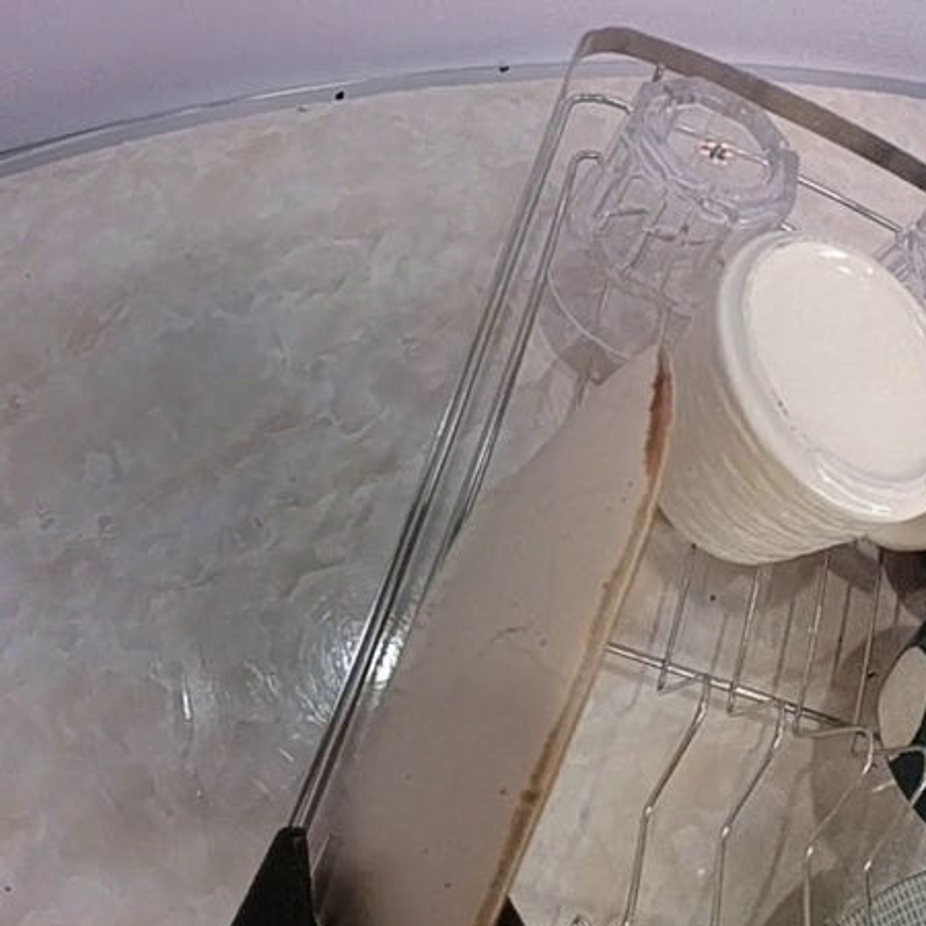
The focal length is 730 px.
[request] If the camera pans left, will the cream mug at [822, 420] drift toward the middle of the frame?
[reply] No
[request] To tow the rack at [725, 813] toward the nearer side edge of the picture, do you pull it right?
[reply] Yes
